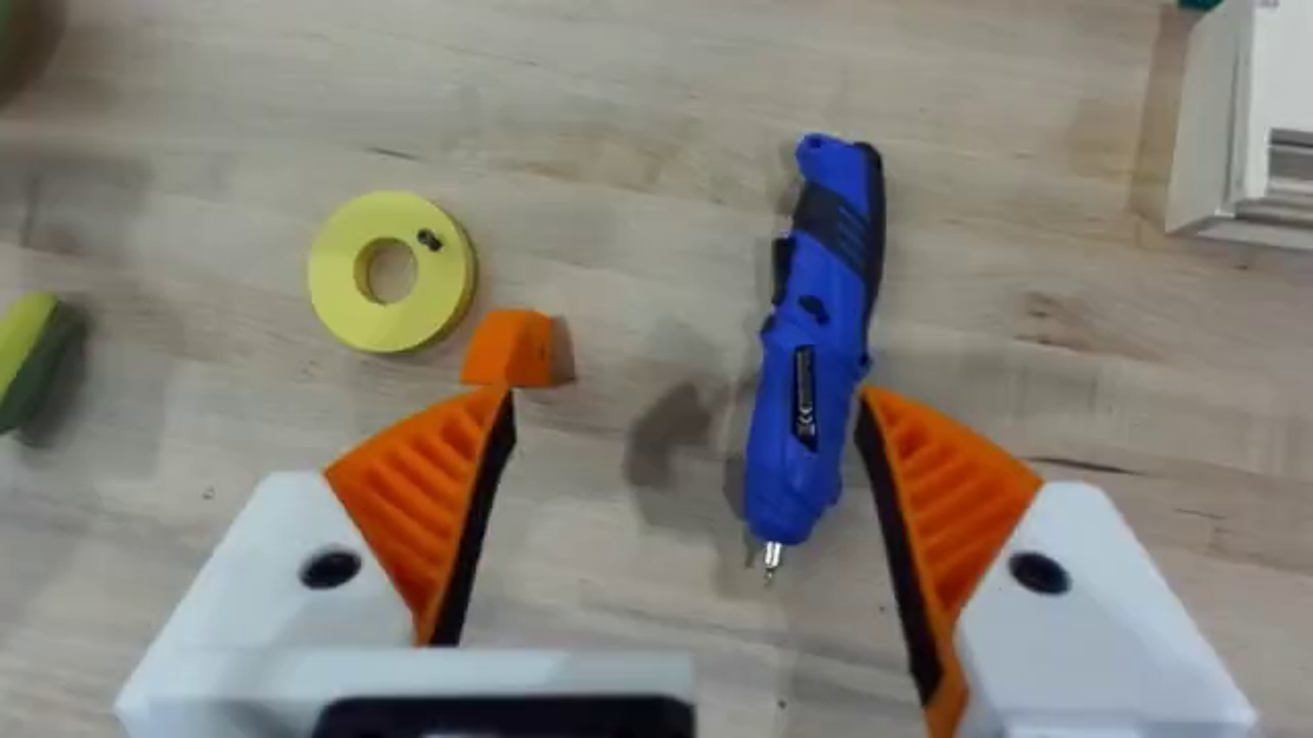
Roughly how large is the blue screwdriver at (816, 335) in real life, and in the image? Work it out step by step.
Actual size ≈ 19.8 cm
Edge pixels: (787, 544), (844, 142)
Size in the image = √((844 - 787)² + (544 - 142)²) = 406 px
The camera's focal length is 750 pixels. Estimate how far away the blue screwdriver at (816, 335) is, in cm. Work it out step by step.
Depth = focal length · actual size / size in the image = 750 · 19.8 / 406 = 36.6 cm
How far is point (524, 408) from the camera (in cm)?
41.1
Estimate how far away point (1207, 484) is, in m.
0.378
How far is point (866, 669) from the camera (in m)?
0.387
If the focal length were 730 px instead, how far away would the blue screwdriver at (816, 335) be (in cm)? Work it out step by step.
Depth = focal length · actual size / size in the image = 730 · 19.8 / 406 = 35.6 cm
